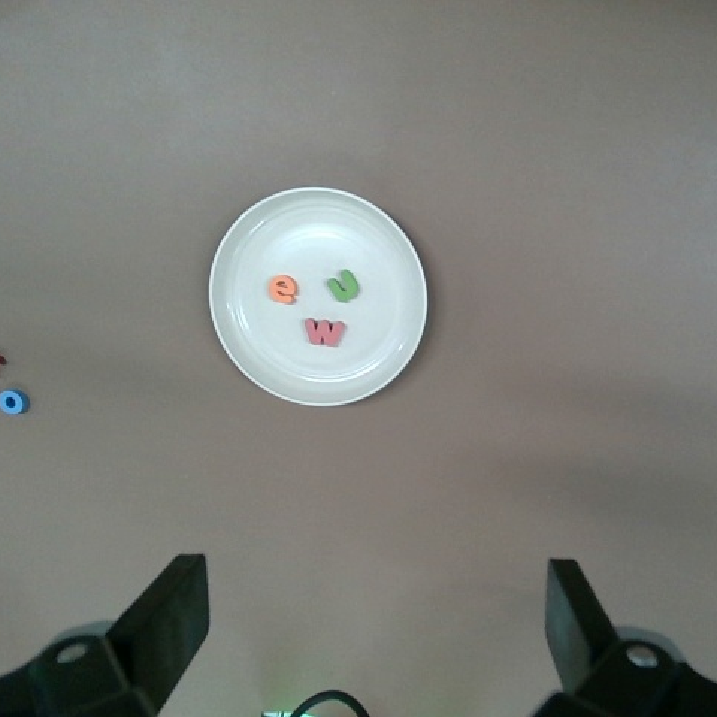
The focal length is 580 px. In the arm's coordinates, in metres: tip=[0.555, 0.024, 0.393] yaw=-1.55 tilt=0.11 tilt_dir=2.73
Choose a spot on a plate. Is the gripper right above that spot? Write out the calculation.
Plate: pixel (318, 284)
Where the gripper would land: (423, 336)
Offset right in the image ≈ -0.096 m
Offset up in the image ≈ 0.049 m
Image right, in the arm's axes = (cos(yaw), sin(yaw)) = (cos(-1.55), sin(-1.55)) = (0.021, -1.000)
Image up, in the arm's axes = (-sin(yaw), cos(yaw)) = (1.000, 0.021)
Move = offset right * image right + offset up * image up = -0.096 * (0.021, -1.000) + 0.049 * (1.000, 0.021) = (0.047, 0.097) m
Target = tip + move = (0.555, 0.024) + (0.047, 0.097) = (0.602, 0.121) m
Distance to move = sqrt(0.047^2 + 0.097^2) = 0.108 m
Lined up (within 0.02 m)? 0.108 >= 0.02, so no
